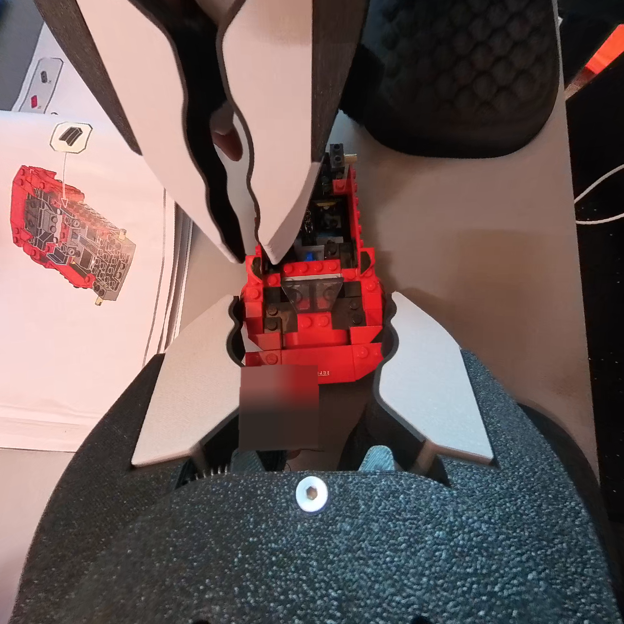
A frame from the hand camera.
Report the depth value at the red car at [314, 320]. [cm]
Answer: Somewhere near 12.3 cm.
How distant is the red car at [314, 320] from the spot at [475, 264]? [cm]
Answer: My estimate is 10.9 cm.
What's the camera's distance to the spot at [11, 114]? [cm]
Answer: 15.2 cm, roughly.
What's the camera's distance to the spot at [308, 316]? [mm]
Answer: 123 mm from the camera.
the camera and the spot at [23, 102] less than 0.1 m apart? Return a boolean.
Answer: false
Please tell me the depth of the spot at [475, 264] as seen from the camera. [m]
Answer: Maybe 0.158 m.
